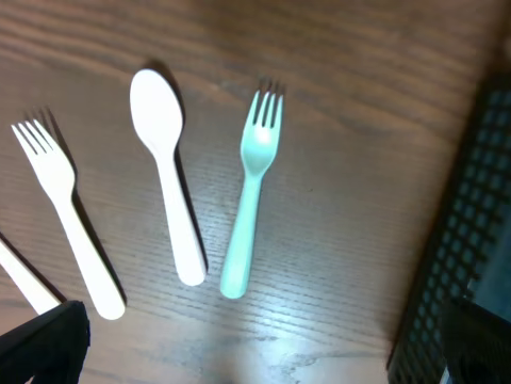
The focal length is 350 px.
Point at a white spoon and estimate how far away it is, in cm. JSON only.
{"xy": [154, 102], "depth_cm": 22.8}
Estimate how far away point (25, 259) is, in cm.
26.8
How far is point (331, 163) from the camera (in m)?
0.252
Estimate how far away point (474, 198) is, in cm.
21.9
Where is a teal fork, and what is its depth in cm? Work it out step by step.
Pixel: (263, 123)
Edge pixels: (231, 298), (270, 86)
Size in the image = √((270 - 231)² + (298 - 86)²) = 216 px
Actual size ≈ 16.3 cm
Distance = focal length · actual size / size in the image = 350 · 16.3 / 216 = 26.4 cm
